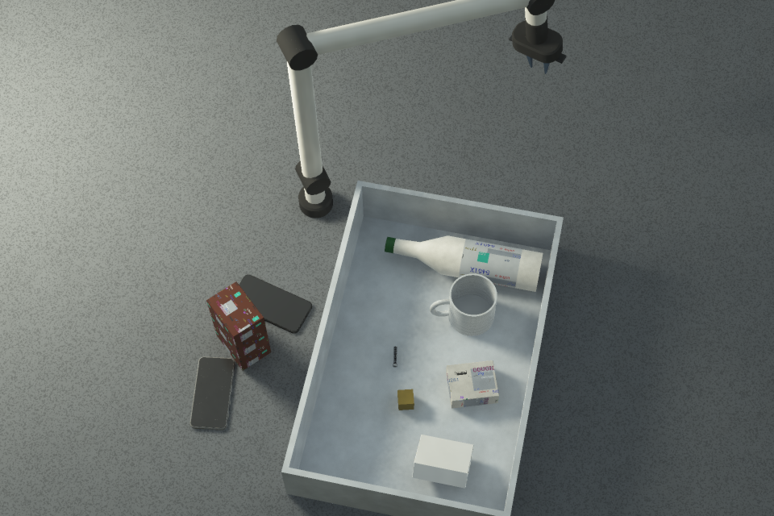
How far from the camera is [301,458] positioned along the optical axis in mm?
2492

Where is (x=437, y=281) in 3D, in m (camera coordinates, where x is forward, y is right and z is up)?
(2.658, 0.098, -0.046)

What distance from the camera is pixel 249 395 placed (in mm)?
2554

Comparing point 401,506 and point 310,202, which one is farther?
point 310,202

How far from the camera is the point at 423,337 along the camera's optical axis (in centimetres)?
260.3

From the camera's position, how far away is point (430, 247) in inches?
103.17

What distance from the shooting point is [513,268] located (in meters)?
2.590

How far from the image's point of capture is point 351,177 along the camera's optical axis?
9.101 feet

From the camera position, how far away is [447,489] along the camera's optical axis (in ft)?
8.076

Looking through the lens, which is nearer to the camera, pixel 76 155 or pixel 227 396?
pixel 227 396

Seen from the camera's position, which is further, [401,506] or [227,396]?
[227,396]

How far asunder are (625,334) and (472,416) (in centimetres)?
33.9

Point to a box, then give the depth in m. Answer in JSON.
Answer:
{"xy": [472, 384], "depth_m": 2.518}

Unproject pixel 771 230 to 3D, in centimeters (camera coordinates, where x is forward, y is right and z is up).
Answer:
(270.7, 76.3, 5.5)

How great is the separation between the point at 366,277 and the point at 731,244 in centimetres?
72.4

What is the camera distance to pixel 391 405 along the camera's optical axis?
2538 millimetres

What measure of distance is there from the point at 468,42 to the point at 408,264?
554mm

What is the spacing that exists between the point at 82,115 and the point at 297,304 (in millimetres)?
642
